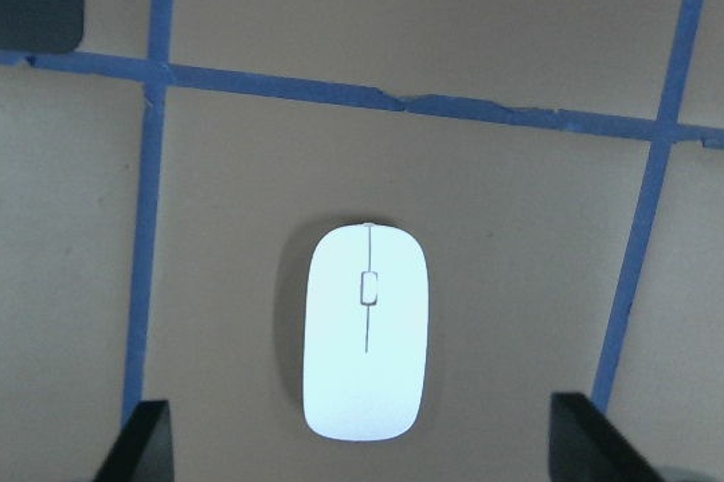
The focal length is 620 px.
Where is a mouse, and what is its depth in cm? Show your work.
Position in the image: (368, 296)
Edges: (361, 441), (370, 224)
Span in the image = √((370 − 361)² + (441 − 224)²) = 217 px
Actual span ≈ 11.0 cm
Distance from the camera = focal length × actual span ÷ span in the image = 620 × 11.0 ÷ 217 = 31.4 cm
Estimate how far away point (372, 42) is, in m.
0.287
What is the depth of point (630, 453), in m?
0.116
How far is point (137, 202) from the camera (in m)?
0.303
